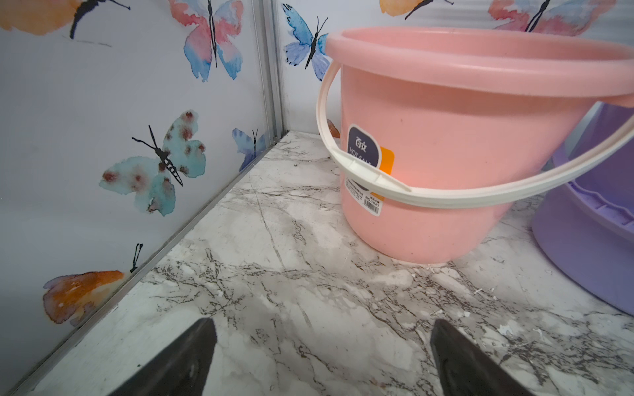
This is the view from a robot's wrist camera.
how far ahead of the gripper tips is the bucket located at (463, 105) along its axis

0.060 meters

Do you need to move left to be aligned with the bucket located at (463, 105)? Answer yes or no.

no

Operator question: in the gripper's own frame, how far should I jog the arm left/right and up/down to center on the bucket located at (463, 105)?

right: 0.073 meters, then up: 0.078 meters

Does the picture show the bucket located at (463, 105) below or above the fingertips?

above

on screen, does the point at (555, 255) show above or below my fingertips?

above

